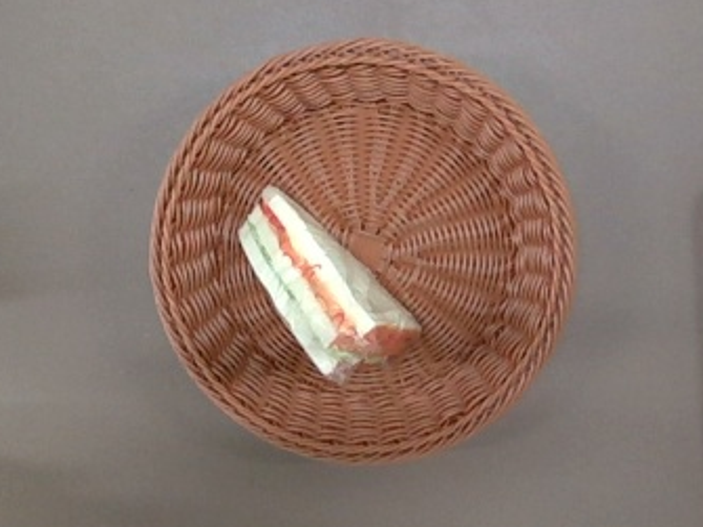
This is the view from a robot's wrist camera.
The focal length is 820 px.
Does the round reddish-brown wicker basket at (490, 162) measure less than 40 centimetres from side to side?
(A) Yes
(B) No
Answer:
A
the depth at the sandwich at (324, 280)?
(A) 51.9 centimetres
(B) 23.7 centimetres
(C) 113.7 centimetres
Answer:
A
